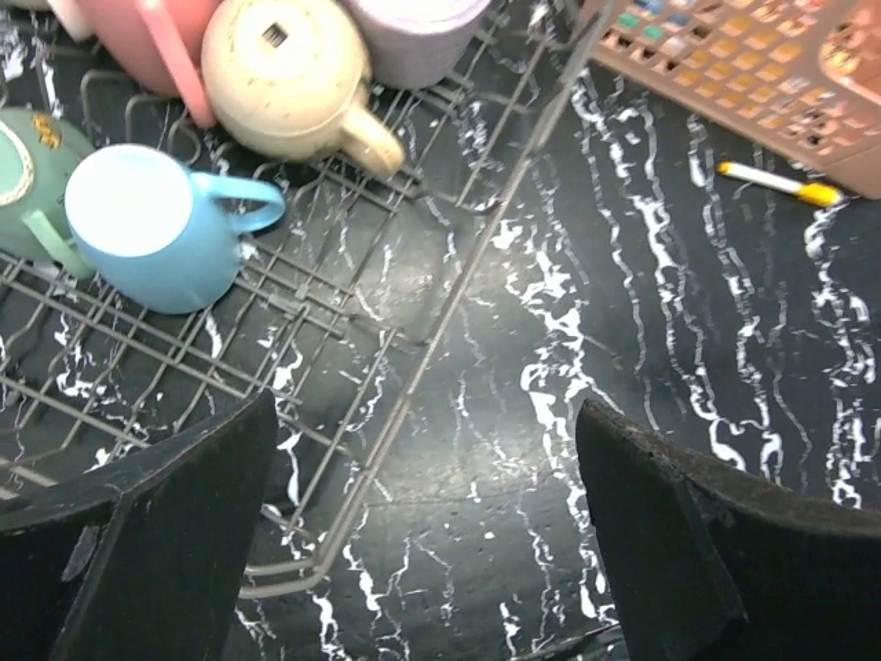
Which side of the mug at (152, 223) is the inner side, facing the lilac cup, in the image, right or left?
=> right
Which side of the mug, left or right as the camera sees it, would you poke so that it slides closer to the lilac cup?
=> left
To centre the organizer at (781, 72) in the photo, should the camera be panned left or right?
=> right
